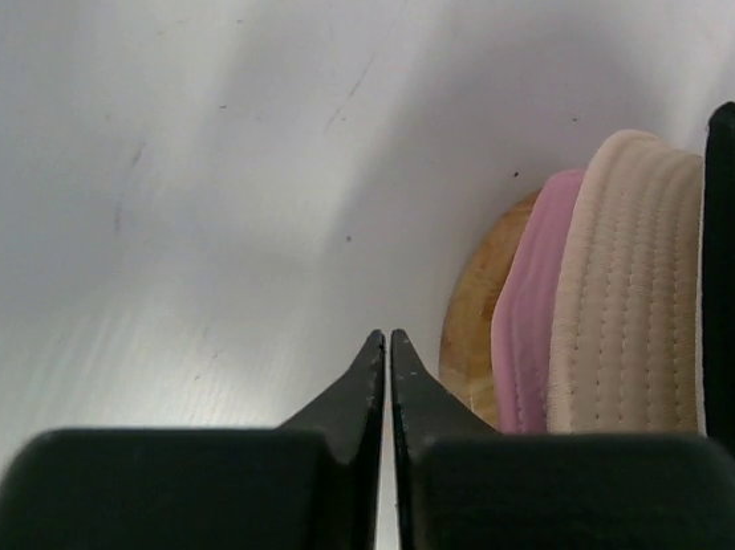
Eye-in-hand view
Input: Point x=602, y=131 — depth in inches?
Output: roughly 10.0 inches
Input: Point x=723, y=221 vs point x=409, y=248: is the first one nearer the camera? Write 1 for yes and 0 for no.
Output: 1
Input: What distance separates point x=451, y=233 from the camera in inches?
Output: roughly 8.6 inches
